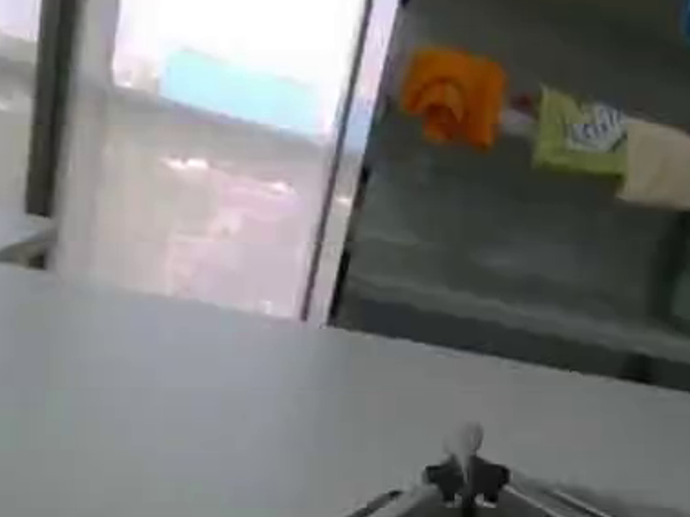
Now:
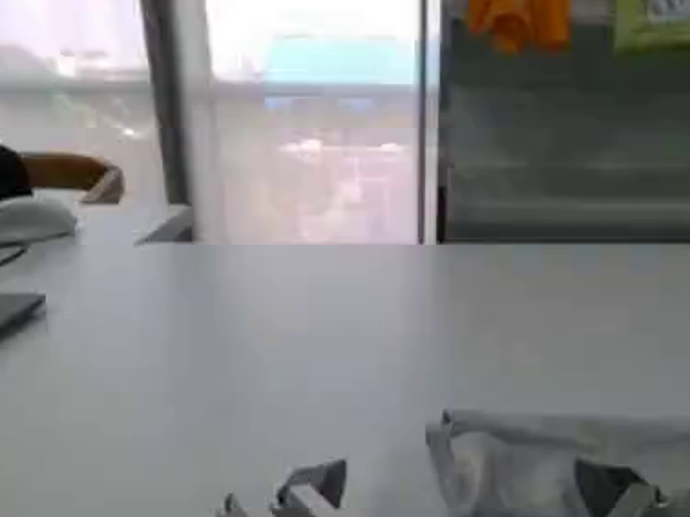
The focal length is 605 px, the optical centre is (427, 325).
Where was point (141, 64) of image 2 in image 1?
[27, 34]
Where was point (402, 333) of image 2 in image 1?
[298, 445]
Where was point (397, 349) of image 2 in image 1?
[291, 469]
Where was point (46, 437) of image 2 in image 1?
out of view
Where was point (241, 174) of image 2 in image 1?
[122, 186]
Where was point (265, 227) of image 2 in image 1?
[136, 248]
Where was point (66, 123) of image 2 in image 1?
out of view
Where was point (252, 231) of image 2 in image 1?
[120, 248]
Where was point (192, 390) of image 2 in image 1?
[13, 501]
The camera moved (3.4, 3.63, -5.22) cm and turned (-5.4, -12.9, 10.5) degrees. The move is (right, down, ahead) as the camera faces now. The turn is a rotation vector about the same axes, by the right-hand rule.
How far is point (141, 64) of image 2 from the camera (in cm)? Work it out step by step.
Same point in image 1: (27, 34)
Lens distortion: small
Without the rotation = (27, 34) rotated by (5.4, 12.9, -10.5) degrees = (142, 63)
Disparity in x = 142 - 141 = 1 px, too small to triangulate
Depth by eye: about 162.0 cm
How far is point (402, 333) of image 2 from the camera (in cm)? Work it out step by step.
Same point in image 1: (298, 445)
Lens distortion: small
Without the rotation = (298, 445) rotated by (5.4, 12.9, -10.5) degrees = (454, 394)
Disparity in y = 394 - 333 = 61 px
Pixels from centre = 394 - 325 = 69 px
Depth = (focal length * move down - pixels from centre * move ahead) / disparity = (605 * 3.63 - 69 * (-5.22)) / 61 = (2196.15 - (-360.18)) / 61 = 2556.33 / 61 = 41.9 cm
